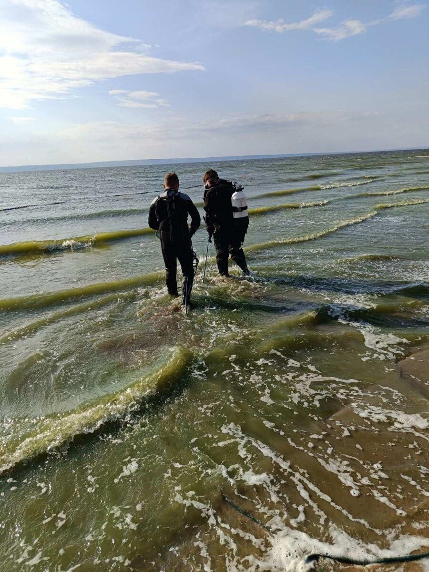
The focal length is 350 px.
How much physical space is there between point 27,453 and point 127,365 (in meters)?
1.84

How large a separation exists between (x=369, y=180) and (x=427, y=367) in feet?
108

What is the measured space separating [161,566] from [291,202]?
2251 cm

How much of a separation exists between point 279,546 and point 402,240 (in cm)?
1159

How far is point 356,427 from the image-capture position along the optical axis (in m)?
3.63

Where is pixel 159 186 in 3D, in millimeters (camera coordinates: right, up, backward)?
(-6511, 11913, -41188)

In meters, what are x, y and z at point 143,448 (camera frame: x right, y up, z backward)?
(-0.73, -1.66, -3.54)

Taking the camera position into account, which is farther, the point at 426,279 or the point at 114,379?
the point at 426,279

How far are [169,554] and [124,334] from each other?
398 centimetres

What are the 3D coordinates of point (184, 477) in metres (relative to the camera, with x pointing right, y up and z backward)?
(-0.27, -1.76, -3.18)

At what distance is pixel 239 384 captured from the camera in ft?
14.8

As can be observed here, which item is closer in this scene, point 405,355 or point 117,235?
point 405,355

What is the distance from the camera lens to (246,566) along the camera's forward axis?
8.02 feet

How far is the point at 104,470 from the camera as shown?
332cm

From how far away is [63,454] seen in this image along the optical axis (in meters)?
3.54

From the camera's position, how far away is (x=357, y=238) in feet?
42.0

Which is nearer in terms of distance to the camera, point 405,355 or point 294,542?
point 294,542

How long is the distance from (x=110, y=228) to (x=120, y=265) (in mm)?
7197

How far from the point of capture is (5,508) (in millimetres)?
3014

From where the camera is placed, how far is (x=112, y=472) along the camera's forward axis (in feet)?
10.8

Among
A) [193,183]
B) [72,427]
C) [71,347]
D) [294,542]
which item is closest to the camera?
[294,542]

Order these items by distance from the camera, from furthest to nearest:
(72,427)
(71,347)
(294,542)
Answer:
(71,347)
(72,427)
(294,542)

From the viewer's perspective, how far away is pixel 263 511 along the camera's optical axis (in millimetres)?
2793
